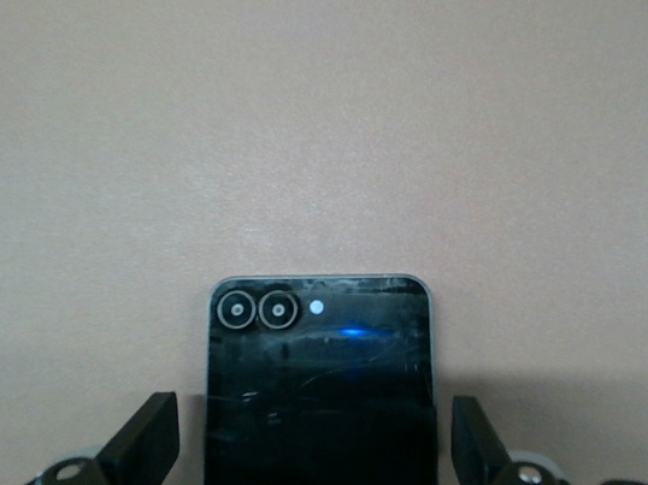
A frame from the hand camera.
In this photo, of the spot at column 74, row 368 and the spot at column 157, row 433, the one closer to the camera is the spot at column 157, row 433.
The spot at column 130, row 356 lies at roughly 17 centimetres from the camera.
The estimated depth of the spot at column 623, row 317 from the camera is 15 centimetres.
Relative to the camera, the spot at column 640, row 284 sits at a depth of 15 centimetres.
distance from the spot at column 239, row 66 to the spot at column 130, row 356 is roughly 11 centimetres
